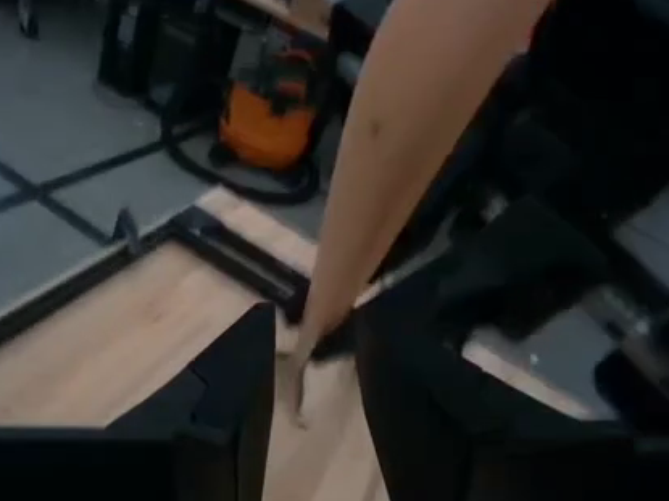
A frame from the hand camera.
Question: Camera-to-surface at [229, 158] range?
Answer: Approximately 110.2 inches

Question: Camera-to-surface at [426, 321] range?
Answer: Approximately 6.3 inches

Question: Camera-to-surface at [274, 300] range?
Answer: Approximately 28.5 inches

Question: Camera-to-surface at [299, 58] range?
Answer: Approximately 106.1 inches

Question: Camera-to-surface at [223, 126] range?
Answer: Approximately 107.8 inches

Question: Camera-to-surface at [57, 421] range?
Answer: Approximately 18.2 inches

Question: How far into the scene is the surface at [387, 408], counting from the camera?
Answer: Approximately 3.5 inches

